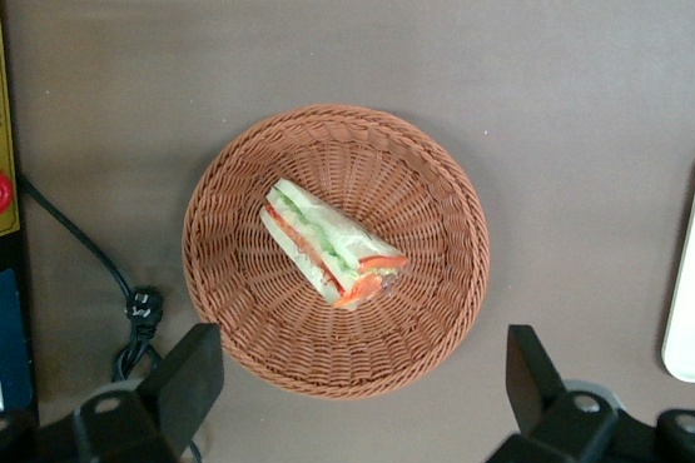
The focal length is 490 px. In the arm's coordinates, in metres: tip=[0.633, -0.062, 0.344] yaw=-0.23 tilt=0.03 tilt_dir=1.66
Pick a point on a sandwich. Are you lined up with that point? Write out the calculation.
Sandwich: at (328, 247)
Going straight down, the gripper lands at: (393, 183)
Offset right in the picture ≈ -0.053 m
Offset up in the picture ≈ -0.041 m
Picture right, in the arm's axes = (cos(yaw), sin(yaw)) = (cos(-0.23), sin(-0.23)) = (0.974, -0.228)
Picture up, in the arm's axes = (-sin(yaw), cos(yaw)) = (0.228, 0.974)
Move = offset right × picture right + offset up × picture up = -0.053 × (0.974, -0.228) + (-0.041) × (0.228, 0.974) = (-0.061, -0.028) m
Goal = tip + move = (0.633, -0.062) + (-0.061, -0.028) = (0.572, -0.090) m
Distance to move = √((-0.061)² + (-0.028)²) = 0.067 m
Lined up (within 0.02 m)? 0.067 ≥ 0.02, so no
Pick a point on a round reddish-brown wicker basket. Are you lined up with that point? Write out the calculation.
Round reddish-brown wicker basket: at (239, 334)
Going straight down, the gripper lands at: (393, 183)
Offset right in the picture ≈ -0.156 m
Offset up in the picture ≈ -0.150 m
Picture right, in the arm's axes = (cos(yaw), sin(yaw)) = (cos(-0.23), sin(-0.23)) = (0.974, -0.228)
Picture up, in the arm's axes = (-sin(yaw), cos(yaw)) = (0.228, 0.974)
Move = offset right × picture right + offset up × picture up = -0.156 × (0.974, -0.228) + (-0.150) × (0.228, 0.974) = (-0.186, -0.111) m
Goal = tip + move = (0.633, -0.062) + (-0.186, -0.111) = (0.447, -0.173) m
Distance to move = √((-0.186)² + (-0.111)²) = 0.217 m
Lined up (within 0.02 m)? 0.217 ≥ 0.02, so no
